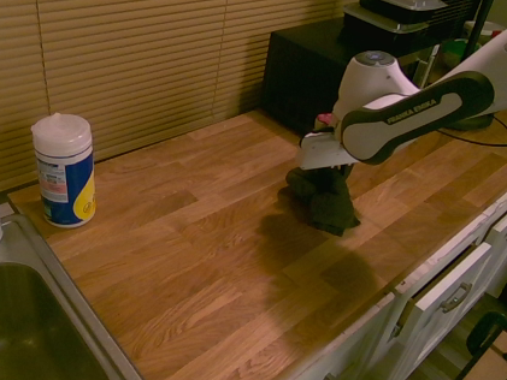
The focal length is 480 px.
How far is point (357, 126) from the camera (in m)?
0.775
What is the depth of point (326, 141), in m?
0.943
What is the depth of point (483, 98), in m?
0.627
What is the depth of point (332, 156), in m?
0.975
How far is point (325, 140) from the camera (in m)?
0.945
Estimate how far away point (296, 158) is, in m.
0.988
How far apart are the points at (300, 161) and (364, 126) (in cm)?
22.3
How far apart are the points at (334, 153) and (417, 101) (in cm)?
29.2
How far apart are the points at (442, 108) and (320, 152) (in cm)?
31.4
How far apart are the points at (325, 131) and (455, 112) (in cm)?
30.2
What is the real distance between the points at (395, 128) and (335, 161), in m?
0.266
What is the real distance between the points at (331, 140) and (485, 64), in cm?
34.9
